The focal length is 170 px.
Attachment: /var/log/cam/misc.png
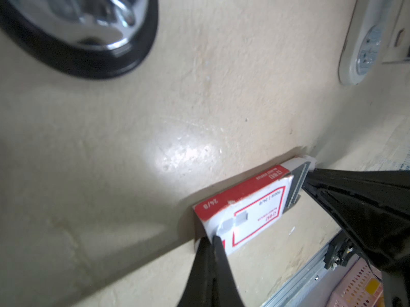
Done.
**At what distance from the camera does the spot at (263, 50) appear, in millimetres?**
Roughly 80 millimeters.

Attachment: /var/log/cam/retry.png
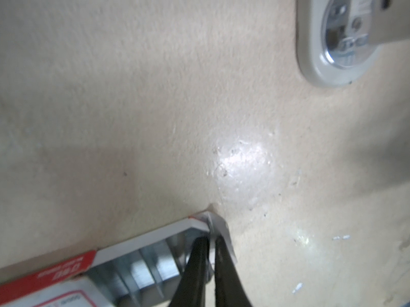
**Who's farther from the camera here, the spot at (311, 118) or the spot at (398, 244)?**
The spot at (398, 244).

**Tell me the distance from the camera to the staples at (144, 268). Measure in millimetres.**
Roughly 90 millimeters.

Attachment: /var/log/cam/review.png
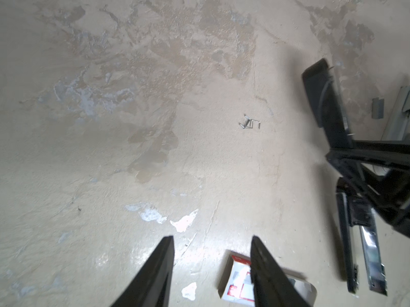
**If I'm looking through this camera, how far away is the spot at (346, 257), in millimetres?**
Roughly 228 millimeters.

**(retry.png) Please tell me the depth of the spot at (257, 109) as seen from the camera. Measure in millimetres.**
Roughly 77 millimeters.

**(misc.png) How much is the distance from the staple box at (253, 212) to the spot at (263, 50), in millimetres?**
Roughly 84 millimeters.

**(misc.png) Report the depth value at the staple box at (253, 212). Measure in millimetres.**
Roughly 106 millimeters.

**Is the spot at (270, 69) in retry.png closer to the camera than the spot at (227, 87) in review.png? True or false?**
True.

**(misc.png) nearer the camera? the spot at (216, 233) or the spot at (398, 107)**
The spot at (216, 233).

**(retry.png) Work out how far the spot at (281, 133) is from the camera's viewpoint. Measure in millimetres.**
Roughly 84 millimeters.

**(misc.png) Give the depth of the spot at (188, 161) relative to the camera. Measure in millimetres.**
Roughly 81 millimeters.

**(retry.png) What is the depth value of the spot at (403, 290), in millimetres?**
Roughly 175 millimeters.

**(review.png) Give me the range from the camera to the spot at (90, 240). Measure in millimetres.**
Roughly 167 millimeters.

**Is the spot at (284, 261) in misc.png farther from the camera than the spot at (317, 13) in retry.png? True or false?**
True.

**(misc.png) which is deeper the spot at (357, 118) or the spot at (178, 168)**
The spot at (357, 118).

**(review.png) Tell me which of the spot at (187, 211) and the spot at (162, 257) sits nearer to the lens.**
The spot at (162, 257).

